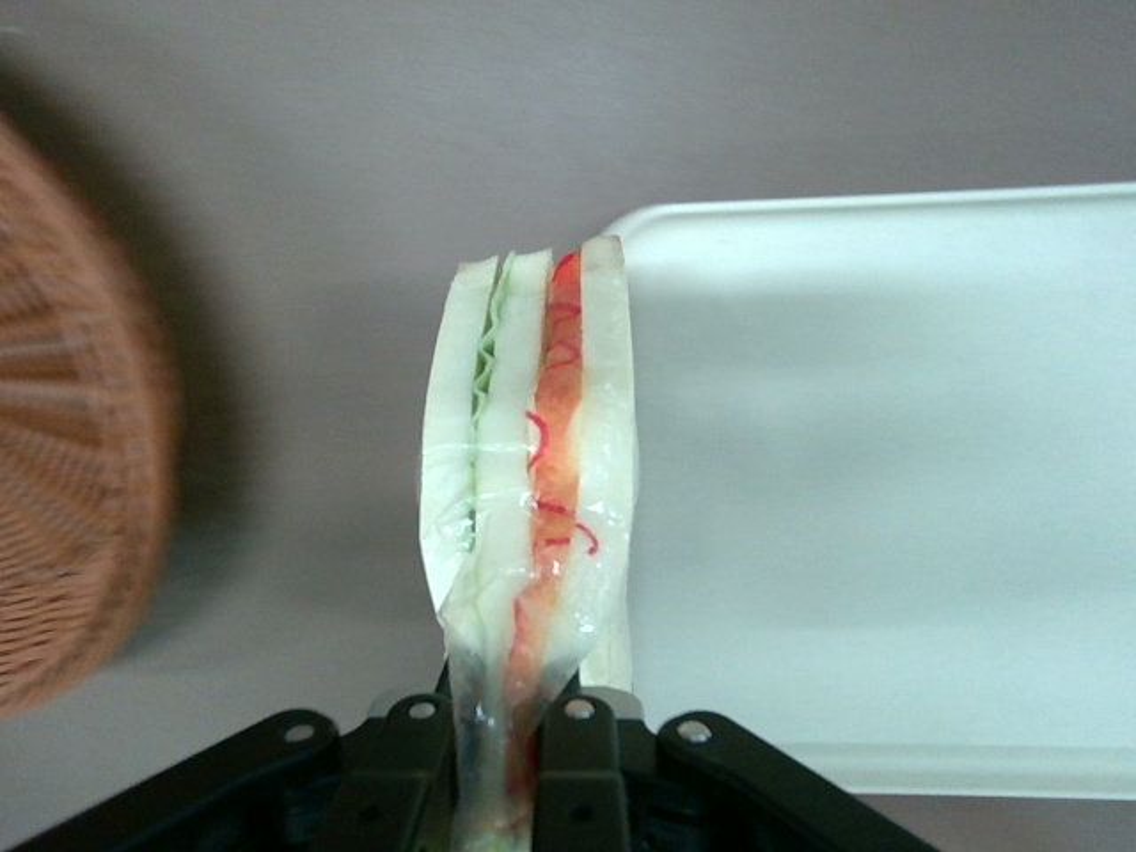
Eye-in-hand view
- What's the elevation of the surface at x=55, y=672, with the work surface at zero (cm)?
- ~5.8 centimeters
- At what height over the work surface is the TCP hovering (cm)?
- ~13.3 centimeters
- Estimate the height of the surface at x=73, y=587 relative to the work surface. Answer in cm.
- ~2.5 centimeters
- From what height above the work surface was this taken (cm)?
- ~27.0 centimeters
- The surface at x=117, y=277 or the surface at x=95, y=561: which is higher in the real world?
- the surface at x=117, y=277
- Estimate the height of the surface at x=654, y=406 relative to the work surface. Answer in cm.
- ~0.0 centimeters
